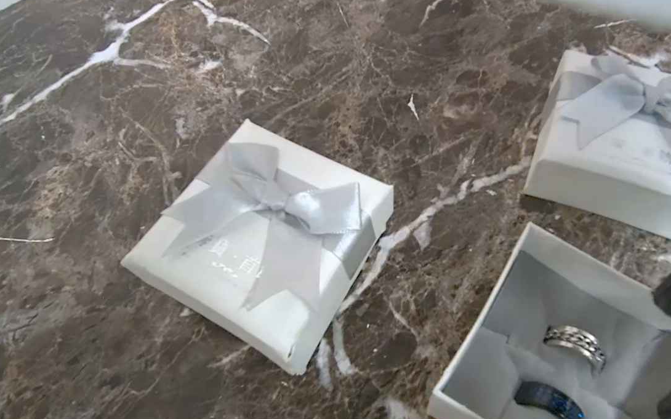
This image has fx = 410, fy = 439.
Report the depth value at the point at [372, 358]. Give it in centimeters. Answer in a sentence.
That's 16.6cm.
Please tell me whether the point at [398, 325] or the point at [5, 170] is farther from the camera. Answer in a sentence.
The point at [5, 170], it's more distant.
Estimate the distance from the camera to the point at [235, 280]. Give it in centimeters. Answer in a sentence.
That's 15.0cm.
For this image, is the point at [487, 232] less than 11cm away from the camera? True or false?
false
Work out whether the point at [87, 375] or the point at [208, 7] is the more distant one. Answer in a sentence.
The point at [208, 7] is farther.
